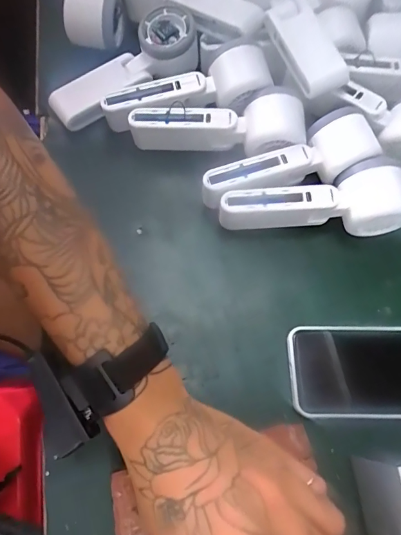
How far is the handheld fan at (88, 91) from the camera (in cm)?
41.2
